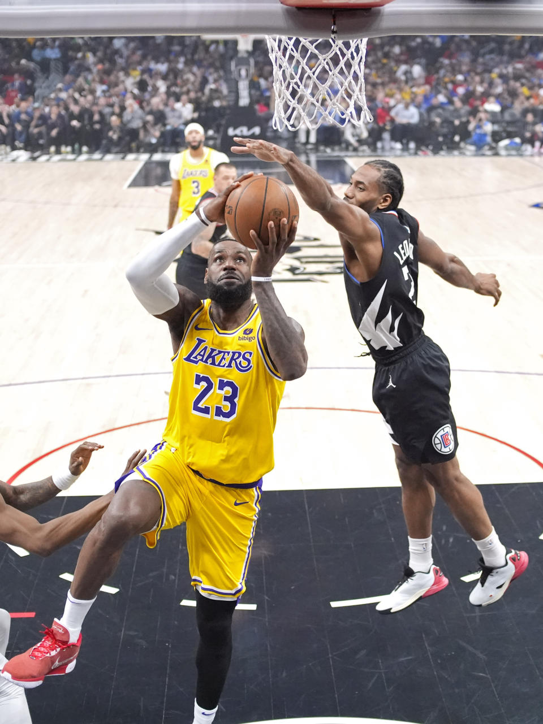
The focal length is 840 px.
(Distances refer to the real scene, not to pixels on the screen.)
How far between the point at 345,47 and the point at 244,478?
2474 millimetres

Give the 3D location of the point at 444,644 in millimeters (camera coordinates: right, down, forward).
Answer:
(897, 1460, 4344)

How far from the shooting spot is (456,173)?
696 inches

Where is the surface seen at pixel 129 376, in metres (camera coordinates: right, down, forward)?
(-1.32, 0.13, 7.78)

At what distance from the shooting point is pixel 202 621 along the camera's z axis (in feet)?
12.1

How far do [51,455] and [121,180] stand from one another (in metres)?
11.9

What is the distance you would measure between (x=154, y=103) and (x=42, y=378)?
48.8 ft

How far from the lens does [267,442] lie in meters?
3.83

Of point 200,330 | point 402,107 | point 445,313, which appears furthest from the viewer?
point 402,107

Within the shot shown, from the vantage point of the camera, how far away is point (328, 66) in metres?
4.77

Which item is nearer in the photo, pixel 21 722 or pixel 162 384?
pixel 21 722

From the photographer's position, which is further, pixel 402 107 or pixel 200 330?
pixel 402 107

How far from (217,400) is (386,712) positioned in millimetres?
1640

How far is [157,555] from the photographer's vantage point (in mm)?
5082

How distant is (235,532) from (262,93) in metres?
19.7

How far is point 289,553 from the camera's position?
5.11 meters

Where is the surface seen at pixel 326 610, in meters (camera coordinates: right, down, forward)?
(0.30, 1.36, 4.60)

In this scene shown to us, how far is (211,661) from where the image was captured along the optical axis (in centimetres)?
365

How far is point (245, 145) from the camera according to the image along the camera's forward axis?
3.36 m

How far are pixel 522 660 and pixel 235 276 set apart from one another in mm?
2382

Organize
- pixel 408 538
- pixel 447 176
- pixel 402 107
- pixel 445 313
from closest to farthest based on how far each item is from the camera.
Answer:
pixel 408 538 → pixel 445 313 → pixel 447 176 → pixel 402 107

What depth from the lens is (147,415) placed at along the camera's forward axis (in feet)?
22.9

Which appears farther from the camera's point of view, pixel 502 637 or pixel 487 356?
pixel 487 356
